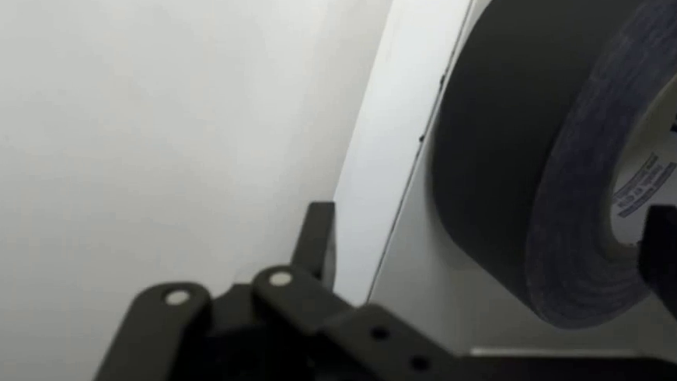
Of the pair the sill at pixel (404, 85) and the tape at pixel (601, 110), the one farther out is the sill.
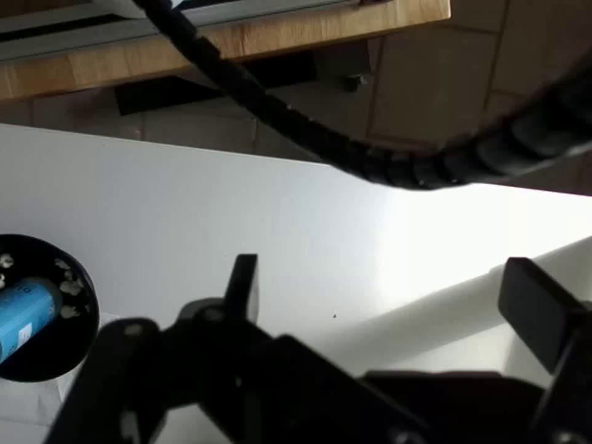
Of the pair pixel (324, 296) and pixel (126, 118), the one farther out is pixel (126, 118).
